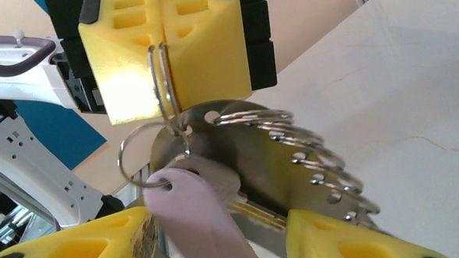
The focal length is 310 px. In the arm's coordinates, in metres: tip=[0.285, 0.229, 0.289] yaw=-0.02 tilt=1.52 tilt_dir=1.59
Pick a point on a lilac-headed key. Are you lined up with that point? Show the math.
Lilac-headed key: pixel (203, 228)
Going straight down, the gripper lands at: (221, 221)
Gap right in the image ≈ 0.003 m
Gap up in the image ≈ -0.012 m
Image right, in the arm's axes = (cos(yaw), sin(yaw)) = (cos(-0.02), sin(-0.02)) = (1.000, -0.020)
Image up, in the arm's axes = (-sin(yaw), cos(yaw)) = (0.020, 1.000)
Move = gap right × image right + gap up × image up = 0.003 × (1.000, -0.020) + (-0.012) × (0.020, 1.000) = (0.003, -0.012) m
Target = tip + move = (0.285, 0.229) + (0.003, -0.012) = (0.288, 0.217) m
Length of the move = √(0.003² + (-0.012)²) = 0.012 m
Lined up (within 0.02 m)? 0.012 < 0.02, so yes
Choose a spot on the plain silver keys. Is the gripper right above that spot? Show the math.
Plain silver keys: pixel (211, 176)
Going straight down, the gripper lands at: (221, 221)
Gap right in the image ≈ 0.012 m (as if seen from straight overhead; perspective puts the point's pixel left of the landing spot)
Gap up in the image ≈ -0.005 m (as if seen from straight overhead; perspective puts the point's pixel above the landing spot)
Image right, in the arm's axes = (cos(yaw), sin(yaw)) = (cos(-0.02), sin(-0.02)) = (1.000, -0.020)
Image up, in the arm's axes = (-sin(yaw), cos(yaw)) = (0.020, 1.000)
Move = gap right × image right + gap up × image up = 0.012 × (1.000, -0.020) + (-0.005) × (0.020, 1.000) = (0.012, -0.005) m
Target = tip + move = (0.285, 0.229) + (0.012, -0.005) = (0.297, 0.224) m
Length of the move = √(0.012² + (-0.005)²) = 0.013 m
Lined up (within 0.02 m)? 0.013 < 0.02, so yes
